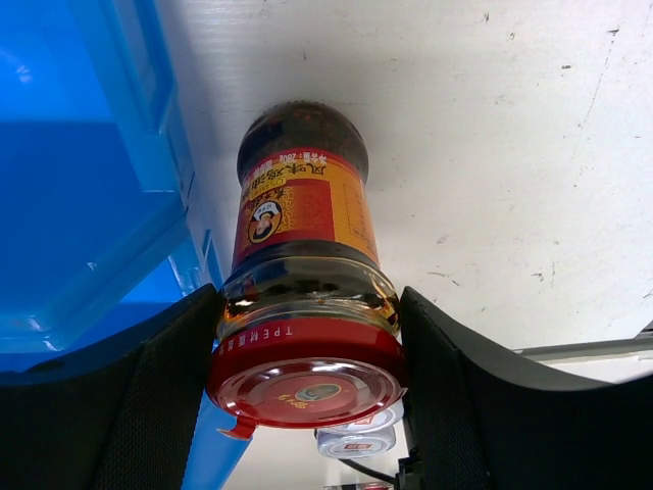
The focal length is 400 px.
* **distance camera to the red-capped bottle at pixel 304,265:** 4.8in
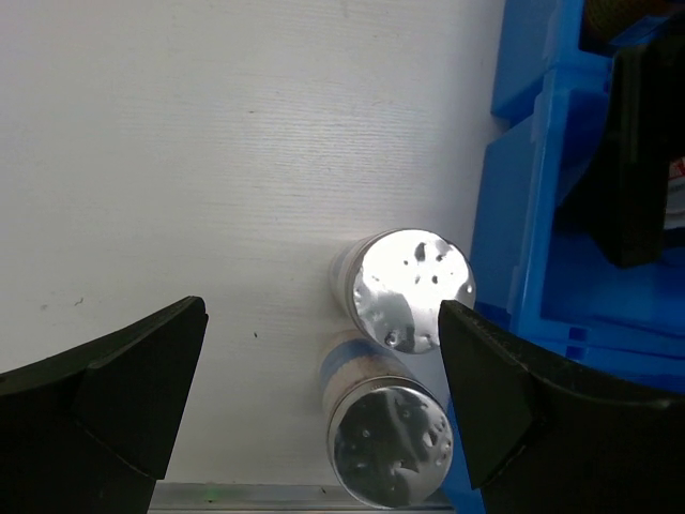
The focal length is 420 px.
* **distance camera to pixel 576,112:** 10.0in
